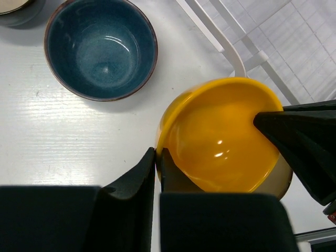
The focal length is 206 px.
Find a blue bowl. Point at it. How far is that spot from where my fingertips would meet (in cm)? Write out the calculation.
Where the fingertips would meet: at (159, 151), depth ≈ 14.9 cm
Blue bowl: at (99, 50), depth ≈ 31.3 cm
Ahead = object depth - fingertip depth = 31.3 - 14.9 = 16.4 cm
Right of the fingertips ≈ -9.7 cm
Down from the fingertips ≈ -13.6 cm
Distance = sqrt(ahead^2 + right^2 + down^2) = sqrt(16.4^2 + (-9.7)^2 + (-13.6)^2) = 23.4 cm
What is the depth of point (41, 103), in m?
0.300
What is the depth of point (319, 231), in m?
0.409
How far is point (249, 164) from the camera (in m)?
0.190
